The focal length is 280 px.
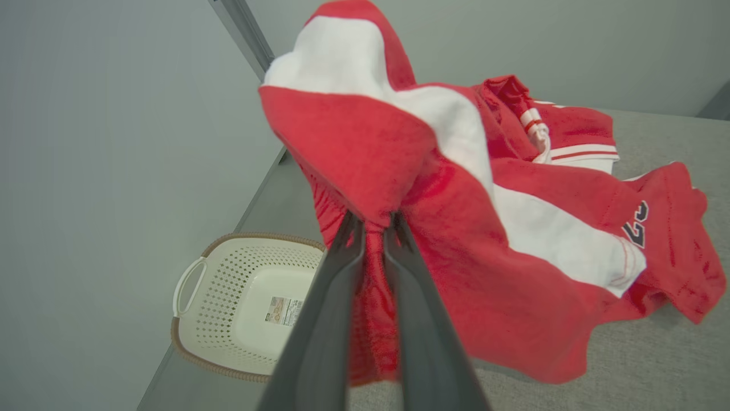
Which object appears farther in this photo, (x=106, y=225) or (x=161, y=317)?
(x=161, y=317)

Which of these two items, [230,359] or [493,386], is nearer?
[493,386]

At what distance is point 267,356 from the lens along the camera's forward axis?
1.778ft

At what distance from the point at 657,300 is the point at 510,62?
507mm

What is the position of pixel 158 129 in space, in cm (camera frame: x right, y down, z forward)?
(-35.2, -11.3, 46.5)

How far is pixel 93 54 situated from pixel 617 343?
25.80 inches

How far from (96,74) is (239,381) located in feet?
2.004

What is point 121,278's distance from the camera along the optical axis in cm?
44.8

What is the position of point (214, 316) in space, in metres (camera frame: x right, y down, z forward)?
(-0.327, 0.261, 0.593)

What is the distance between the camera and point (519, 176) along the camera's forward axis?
0.181 meters

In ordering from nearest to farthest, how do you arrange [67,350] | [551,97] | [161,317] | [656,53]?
[67,350] → [656,53] → [161,317] → [551,97]

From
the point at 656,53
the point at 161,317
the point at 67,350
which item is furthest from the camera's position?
the point at 161,317

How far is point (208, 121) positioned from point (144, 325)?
1.321 feet

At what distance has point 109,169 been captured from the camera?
0.410 meters

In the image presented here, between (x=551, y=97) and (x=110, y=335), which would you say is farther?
(x=551, y=97)

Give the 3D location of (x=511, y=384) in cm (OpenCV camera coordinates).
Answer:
(10.1, 13.1, 18.9)

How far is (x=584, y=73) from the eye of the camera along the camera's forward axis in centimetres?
51.4

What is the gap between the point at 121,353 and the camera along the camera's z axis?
465 millimetres

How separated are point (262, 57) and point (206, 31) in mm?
143

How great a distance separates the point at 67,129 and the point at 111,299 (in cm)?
27.4

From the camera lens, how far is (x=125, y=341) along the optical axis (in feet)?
1.535

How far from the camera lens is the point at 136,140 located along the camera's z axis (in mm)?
436

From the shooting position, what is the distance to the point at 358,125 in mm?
101
